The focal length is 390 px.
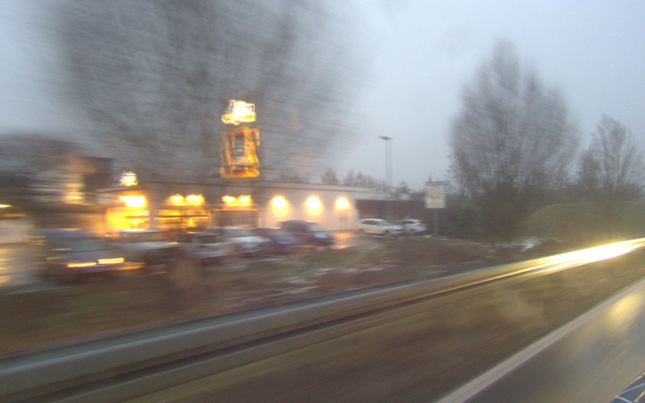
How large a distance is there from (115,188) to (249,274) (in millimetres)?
12314

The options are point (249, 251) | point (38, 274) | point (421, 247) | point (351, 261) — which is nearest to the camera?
point (38, 274)

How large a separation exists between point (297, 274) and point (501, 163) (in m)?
9.65

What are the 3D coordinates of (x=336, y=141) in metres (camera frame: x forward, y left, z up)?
(5.85, -0.21, 0.85)

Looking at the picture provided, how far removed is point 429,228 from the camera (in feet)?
137

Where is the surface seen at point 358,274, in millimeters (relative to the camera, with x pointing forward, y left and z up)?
(15752, -1434, -2829)

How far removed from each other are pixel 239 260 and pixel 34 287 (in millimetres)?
8566

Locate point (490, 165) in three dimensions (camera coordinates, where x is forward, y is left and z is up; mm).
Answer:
(12179, -5185, 1057)

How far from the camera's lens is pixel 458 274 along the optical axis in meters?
18.3

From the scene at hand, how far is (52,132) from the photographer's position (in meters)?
4.94

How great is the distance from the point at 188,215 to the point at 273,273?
37.1 feet

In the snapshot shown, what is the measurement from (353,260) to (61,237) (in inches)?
604

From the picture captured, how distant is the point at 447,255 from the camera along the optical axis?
79.5ft

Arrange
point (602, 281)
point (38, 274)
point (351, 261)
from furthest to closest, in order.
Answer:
point (351, 261) > point (38, 274) > point (602, 281)

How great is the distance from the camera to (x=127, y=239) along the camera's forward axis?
5.15 metres

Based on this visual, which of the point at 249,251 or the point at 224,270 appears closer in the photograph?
the point at 224,270

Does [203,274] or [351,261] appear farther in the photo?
[351,261]

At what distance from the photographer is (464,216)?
3949cm

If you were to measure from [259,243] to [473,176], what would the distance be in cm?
1032

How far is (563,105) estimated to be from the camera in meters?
12.2

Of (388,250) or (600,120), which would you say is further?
(388,250)

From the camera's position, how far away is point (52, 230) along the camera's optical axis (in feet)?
44.2

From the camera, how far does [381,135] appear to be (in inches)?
1195
